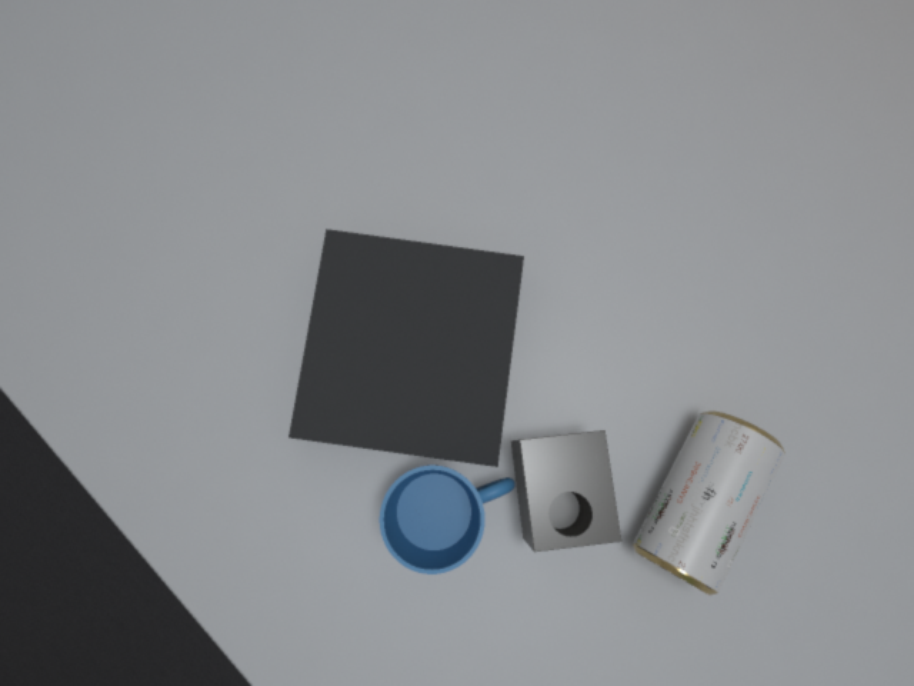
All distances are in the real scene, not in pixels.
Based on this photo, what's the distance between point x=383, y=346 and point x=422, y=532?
149 millimeters
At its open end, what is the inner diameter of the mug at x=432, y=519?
69 millimeters
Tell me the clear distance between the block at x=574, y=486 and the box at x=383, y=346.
10 millimeters
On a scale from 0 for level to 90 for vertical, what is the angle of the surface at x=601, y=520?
0 deg
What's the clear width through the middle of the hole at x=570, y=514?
31 millimeters
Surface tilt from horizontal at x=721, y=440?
38 deg
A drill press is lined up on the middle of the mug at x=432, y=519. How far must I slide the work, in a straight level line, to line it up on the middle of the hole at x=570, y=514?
97 millimeters
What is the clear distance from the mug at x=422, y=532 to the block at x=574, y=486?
4 millimeters
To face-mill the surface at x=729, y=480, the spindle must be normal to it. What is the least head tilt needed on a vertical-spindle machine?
9 deg
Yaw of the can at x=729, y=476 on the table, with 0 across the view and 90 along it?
60 deg
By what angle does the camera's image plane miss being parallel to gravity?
80 deg
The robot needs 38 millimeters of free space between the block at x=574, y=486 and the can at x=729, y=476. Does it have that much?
No
